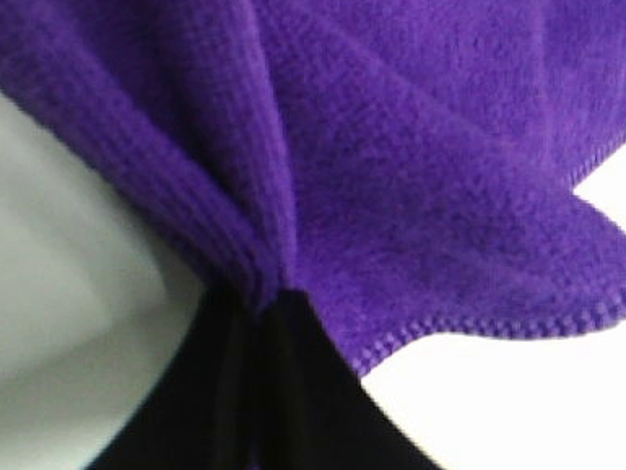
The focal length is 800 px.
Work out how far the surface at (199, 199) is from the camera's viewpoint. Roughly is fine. 11 centimeters
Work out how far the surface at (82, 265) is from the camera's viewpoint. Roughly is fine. 10 centimeters
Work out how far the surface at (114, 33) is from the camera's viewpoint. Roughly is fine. 9 centimeters
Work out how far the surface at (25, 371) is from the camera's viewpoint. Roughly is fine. 10 centimeters
